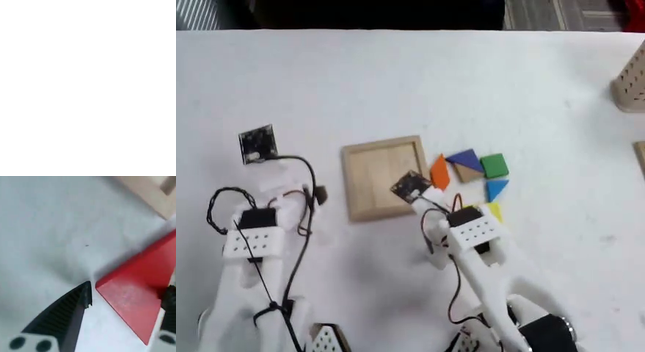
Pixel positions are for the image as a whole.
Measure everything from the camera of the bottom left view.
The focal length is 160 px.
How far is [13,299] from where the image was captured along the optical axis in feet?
0.450

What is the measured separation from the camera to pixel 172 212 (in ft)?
0.274

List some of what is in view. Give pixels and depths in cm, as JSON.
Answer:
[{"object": "red wooden triangle", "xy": [139, 297], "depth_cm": 10.8}]

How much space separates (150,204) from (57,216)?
56 millimetres

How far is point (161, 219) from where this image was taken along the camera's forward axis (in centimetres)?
9.6

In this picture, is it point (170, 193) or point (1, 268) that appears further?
point (1, 268)

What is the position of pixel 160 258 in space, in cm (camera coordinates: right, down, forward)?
(4.4, -0.3, 9.8)

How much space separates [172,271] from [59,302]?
7.3cm

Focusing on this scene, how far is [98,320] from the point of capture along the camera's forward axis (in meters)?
0.137

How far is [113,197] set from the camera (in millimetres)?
96

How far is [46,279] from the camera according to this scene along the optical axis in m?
0.128

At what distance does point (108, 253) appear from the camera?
4.36 inches

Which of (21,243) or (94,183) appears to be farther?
(21,243)

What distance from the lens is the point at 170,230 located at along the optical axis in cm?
9.7

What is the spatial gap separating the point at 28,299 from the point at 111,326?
0.235 ft

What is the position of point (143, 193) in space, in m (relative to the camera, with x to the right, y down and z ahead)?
(0.028, -0.036, 0.083)

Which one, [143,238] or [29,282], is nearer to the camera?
[143,238]
